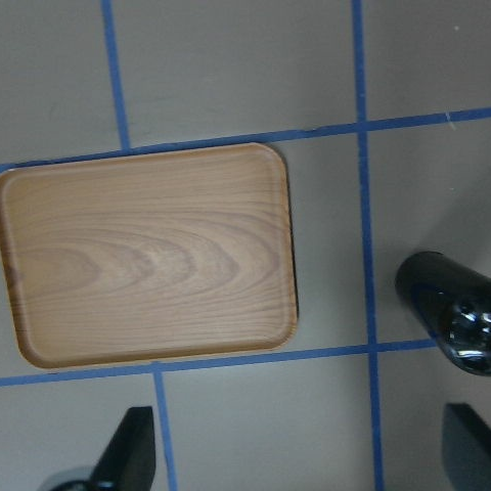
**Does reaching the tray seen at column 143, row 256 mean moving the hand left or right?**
Left

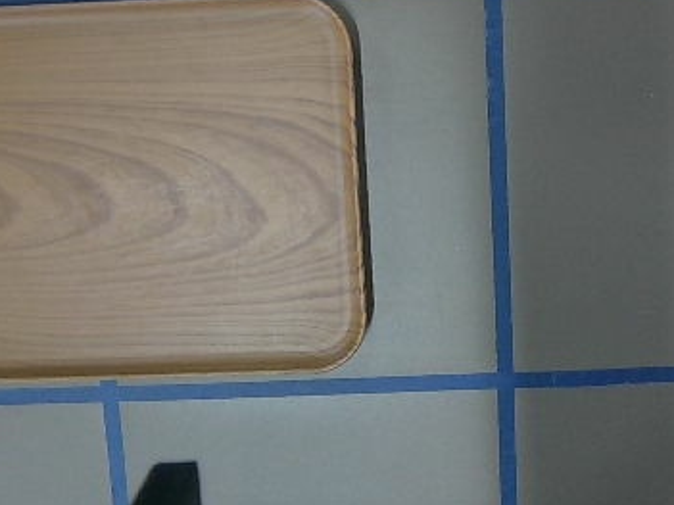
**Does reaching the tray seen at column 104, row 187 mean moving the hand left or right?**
Left

